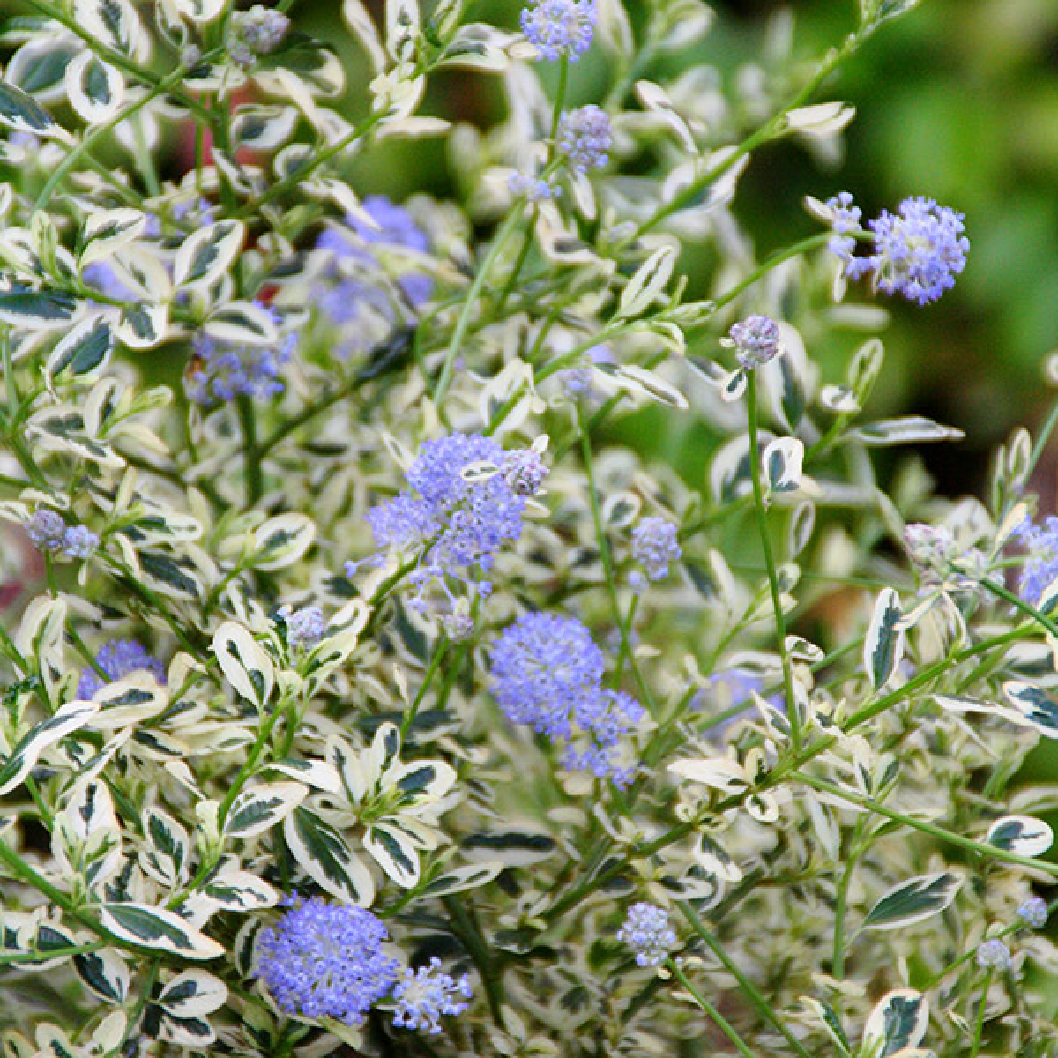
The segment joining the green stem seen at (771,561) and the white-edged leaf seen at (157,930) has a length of 11.3 centimetres.
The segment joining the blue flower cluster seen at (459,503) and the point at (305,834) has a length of 6.2 centimetres.
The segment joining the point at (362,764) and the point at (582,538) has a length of 10.9 centimetres.
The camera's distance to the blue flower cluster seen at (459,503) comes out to 32.9 centimetres.
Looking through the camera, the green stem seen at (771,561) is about 32.7 centimetres away.
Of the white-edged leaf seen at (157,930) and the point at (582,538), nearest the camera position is the white-edged leaf seen at (157,930).
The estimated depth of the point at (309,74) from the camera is 39.4 centimetres.
